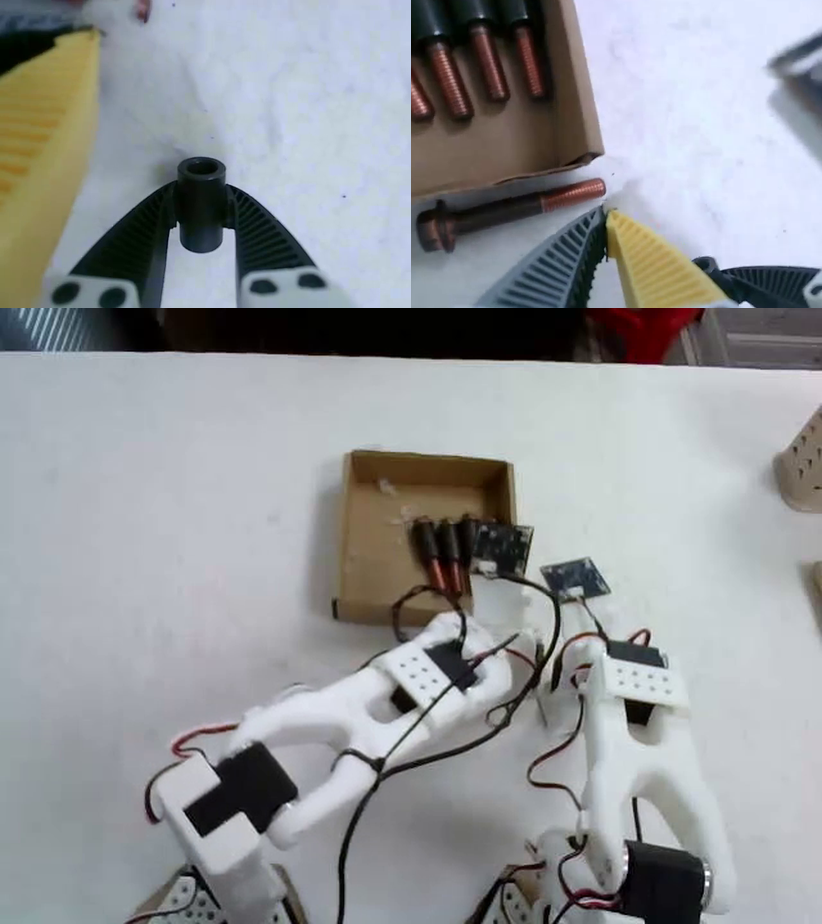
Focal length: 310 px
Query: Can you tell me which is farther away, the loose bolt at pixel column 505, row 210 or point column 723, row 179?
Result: Point column 723, row 179.
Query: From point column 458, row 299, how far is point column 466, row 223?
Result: Around 1.3 inches.
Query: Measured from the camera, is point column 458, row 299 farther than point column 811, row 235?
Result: No.
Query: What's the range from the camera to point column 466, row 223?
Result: Around 5.5 inches.
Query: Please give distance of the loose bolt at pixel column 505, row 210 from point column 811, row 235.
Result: Around 7.5 inches.
